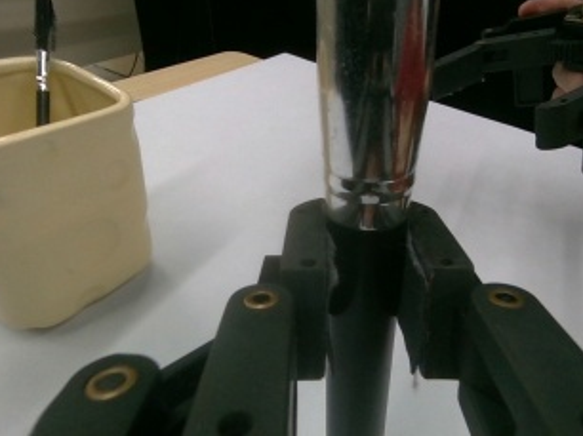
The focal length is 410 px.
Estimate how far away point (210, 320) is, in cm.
22.9
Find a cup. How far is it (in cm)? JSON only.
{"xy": [33, 191], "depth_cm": 16.4}
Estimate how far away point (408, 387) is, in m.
0.214
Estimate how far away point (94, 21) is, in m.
1.501
